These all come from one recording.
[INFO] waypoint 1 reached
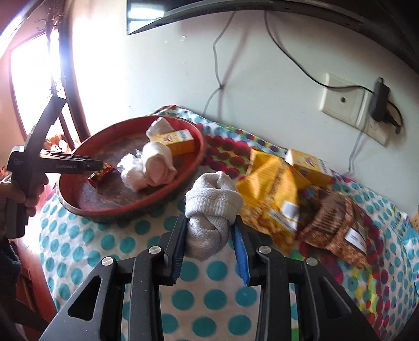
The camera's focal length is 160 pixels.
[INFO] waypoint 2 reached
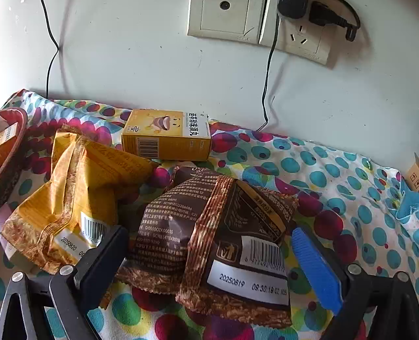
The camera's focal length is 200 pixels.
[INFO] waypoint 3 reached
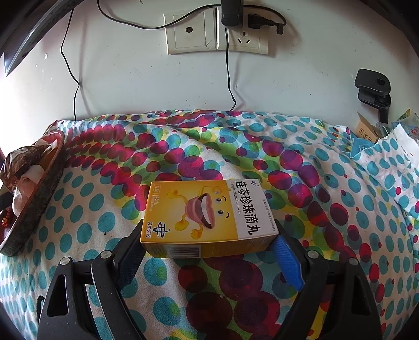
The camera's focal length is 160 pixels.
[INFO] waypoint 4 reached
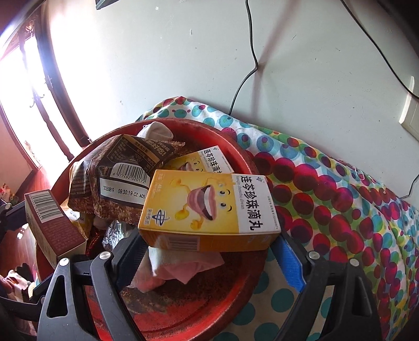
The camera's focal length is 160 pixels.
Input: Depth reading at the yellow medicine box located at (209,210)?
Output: 3.4 inches
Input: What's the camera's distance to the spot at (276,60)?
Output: 5.3 inches
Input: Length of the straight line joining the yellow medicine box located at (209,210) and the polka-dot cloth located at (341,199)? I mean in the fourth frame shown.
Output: 6.8 inches
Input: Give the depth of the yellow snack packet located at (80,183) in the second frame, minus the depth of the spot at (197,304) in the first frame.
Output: -1.0 inches
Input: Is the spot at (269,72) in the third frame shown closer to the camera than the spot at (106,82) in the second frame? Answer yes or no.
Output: yes
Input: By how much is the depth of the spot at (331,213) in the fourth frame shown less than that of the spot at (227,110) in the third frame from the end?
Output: 2.7 inches
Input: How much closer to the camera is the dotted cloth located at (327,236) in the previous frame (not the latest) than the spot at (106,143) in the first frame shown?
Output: 10.9 inches
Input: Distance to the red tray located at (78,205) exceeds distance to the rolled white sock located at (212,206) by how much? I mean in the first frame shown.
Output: 4.2 inches
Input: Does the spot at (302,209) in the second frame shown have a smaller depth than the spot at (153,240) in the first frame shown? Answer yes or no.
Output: yes
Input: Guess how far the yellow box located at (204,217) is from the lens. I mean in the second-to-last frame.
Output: 3.6 inches
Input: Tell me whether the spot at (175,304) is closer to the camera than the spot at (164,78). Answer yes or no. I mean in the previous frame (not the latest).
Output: yes
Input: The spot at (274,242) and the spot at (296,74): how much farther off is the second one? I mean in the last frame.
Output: 2.0 inches
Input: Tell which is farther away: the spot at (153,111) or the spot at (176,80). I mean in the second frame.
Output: the spot at (176,80)
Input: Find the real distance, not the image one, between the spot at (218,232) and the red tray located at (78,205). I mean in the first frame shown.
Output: 10.4 inches
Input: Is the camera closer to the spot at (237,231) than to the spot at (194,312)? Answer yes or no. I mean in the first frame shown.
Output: yes
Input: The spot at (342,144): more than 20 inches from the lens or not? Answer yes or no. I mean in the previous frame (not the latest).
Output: no
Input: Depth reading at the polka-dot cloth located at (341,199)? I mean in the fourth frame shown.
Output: 5.8 inches
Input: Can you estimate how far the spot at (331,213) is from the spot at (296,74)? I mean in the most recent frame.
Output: 6.7 inches
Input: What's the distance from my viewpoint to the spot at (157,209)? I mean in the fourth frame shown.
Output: 3.3 inches
